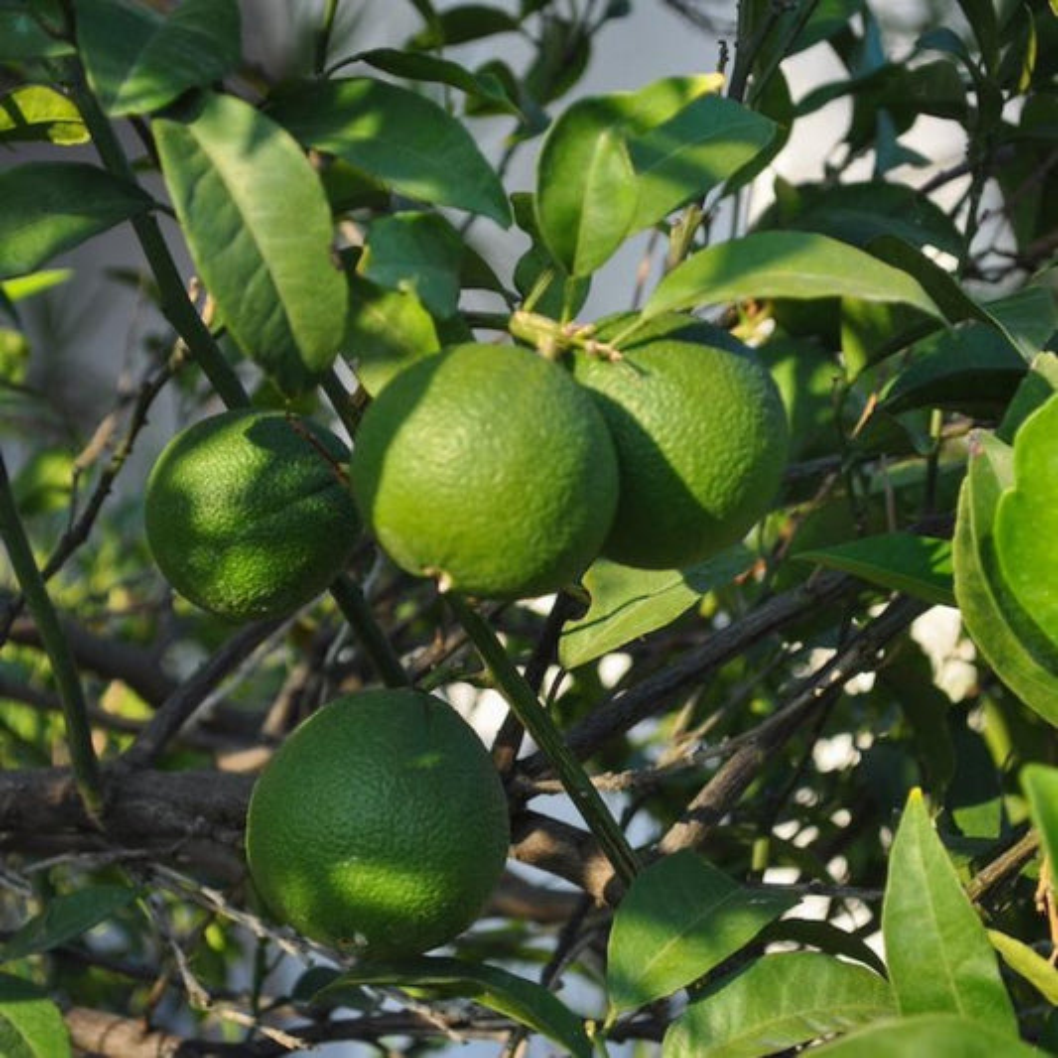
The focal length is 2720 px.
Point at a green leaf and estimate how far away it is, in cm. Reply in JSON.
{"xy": [259, 235], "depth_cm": 64.9}
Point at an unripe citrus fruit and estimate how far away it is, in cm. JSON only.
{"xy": [487, 471], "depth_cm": 65.0}
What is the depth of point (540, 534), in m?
0.651
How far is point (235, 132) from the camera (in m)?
0.661
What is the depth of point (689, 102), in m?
0.716
